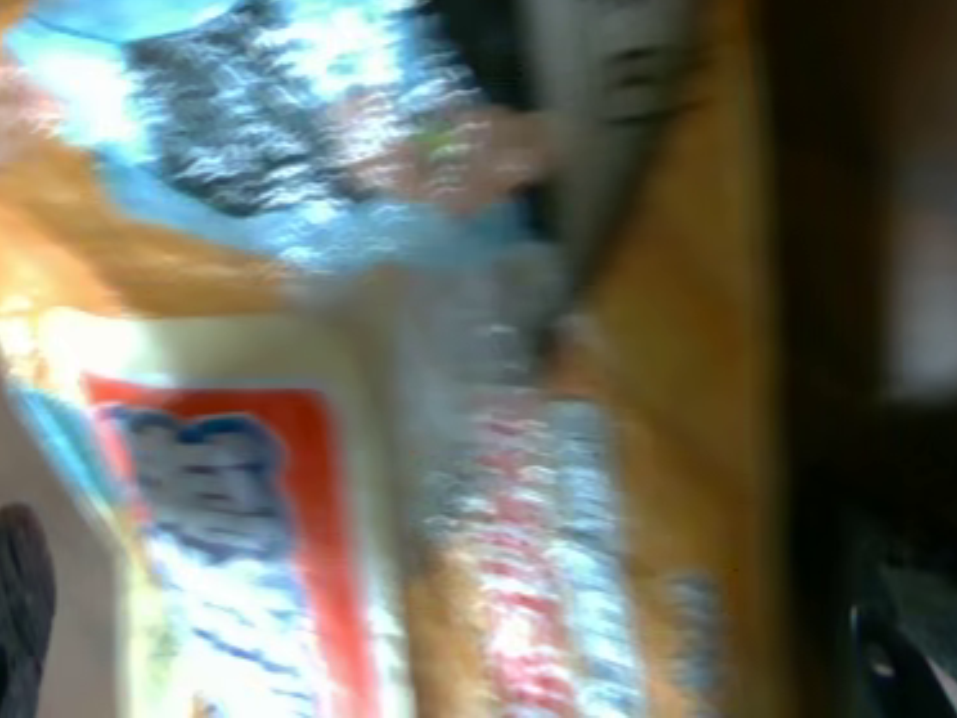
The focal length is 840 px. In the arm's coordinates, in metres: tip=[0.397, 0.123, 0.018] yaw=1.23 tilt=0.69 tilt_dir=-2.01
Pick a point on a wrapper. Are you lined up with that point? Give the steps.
Wrapper: at (212, 37)
Going straight down, the gripper lands at: (399, 557)
Gap right in the image: about -0.013 m
Gap up in the image: about 0.057 m
Image right, in the arm's axes = (cos(yaw), sin(yaw)) = (cos(1.23), sin(1.23)) = (0.334, 0.942)
Image up, in the arm's axes = (-sin(yaw), cos(yaw)) = (-0.942, 0.334)
Move = gap right * image right + gap up * image up = -0.013 * (0.334, 0.942) + 0.057 * (-0.942, 0.334) = (-0.058, 0.007) m
Target = tip + move = (0.397, 0.123) + (-0.058, 0.007) = (0.339, 0.130) m
Distance to move = sqrt((-0.058)^2 + 0.007^2) = 0.058 m
Lined up (within 0.02 m)? 0.058 >= 0.02, so no
